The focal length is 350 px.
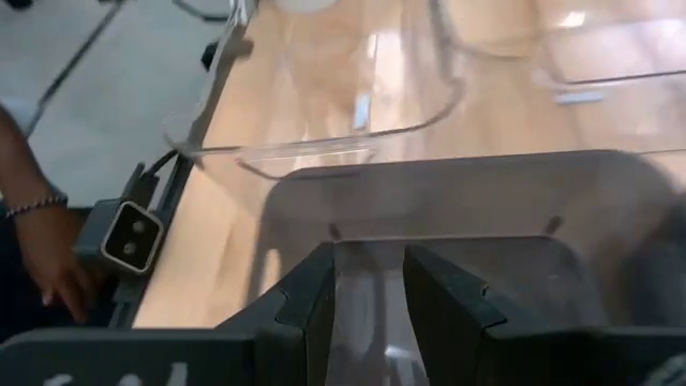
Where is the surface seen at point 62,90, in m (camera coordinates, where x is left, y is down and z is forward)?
(1.503, -0.567, 1.855)

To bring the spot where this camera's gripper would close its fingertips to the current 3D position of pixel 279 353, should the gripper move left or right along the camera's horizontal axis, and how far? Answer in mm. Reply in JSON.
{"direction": "left", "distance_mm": 18}

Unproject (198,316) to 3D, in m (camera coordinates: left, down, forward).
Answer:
(0.101, 0.086, 0.246)

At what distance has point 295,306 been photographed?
66 millimetres

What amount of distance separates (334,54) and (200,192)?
204mm

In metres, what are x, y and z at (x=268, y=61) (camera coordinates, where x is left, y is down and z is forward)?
(0.082, -0.151, 0.391)

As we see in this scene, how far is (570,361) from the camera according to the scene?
4.0 centimetres

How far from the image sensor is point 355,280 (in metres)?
0.242

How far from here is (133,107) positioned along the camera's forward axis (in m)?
1.666

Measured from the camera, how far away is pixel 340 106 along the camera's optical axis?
1.093ft

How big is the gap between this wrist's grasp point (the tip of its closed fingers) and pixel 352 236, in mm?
146

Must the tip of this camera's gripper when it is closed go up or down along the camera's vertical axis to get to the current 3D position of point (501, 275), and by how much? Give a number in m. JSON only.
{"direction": "down", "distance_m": 0.034}

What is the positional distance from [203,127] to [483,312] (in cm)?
34.3

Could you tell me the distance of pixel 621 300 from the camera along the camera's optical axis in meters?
0.204

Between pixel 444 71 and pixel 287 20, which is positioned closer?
pixel 444 71

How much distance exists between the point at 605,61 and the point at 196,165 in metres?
0.379

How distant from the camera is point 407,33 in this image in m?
0.374

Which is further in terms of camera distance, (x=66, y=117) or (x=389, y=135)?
(x=66, y=117)

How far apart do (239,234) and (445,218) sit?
0.518ft

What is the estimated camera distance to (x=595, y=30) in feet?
1.078

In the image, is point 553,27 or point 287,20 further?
point 287,20

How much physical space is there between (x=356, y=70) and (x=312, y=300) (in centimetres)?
32.6

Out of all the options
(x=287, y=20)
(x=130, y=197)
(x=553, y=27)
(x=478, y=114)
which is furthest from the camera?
(x=287, y=20)

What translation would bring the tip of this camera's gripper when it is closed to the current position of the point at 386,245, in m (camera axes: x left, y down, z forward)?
(-0.022, 0.017, 0.143)

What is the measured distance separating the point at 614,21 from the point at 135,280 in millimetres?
484

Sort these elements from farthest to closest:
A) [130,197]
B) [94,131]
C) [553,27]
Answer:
[94,131], [553,27], [130,197]

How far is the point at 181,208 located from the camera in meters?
0.299
